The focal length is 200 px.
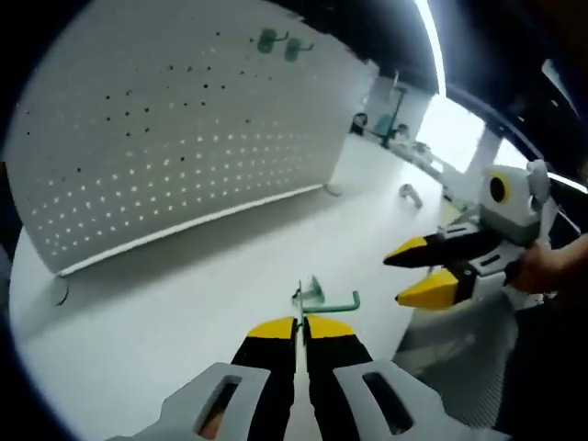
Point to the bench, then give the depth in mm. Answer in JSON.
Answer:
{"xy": [184, 303], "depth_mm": 205}

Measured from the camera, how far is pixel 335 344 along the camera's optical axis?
2.68 inches

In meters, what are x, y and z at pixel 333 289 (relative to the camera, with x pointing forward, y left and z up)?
(0.290, -0.058, -0.102)

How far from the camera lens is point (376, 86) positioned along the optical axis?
12.057 feet

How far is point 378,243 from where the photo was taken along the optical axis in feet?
1.373

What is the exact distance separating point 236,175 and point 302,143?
0.160m

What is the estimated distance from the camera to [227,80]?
0.646 ft

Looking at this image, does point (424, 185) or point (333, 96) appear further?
point (424, 185)

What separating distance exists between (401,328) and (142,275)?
0.404m

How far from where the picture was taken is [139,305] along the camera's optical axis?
0.574ft

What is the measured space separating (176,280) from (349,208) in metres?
0.434

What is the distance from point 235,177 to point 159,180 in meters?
0.136

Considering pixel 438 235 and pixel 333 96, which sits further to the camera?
pixel 333 96

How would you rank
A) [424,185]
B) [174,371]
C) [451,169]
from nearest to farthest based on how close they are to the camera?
[174,371] < [424,185] < [451,169]

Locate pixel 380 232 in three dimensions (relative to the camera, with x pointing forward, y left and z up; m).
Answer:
(0.455, -0.210, -0.021)

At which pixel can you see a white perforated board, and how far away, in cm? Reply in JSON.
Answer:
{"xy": [184, 129], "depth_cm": 20.3}

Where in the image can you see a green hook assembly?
(331, 309)

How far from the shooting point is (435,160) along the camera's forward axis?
371.8cm

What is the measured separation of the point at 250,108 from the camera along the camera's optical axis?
0.255m

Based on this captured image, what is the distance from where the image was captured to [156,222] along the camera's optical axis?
0.252 metres
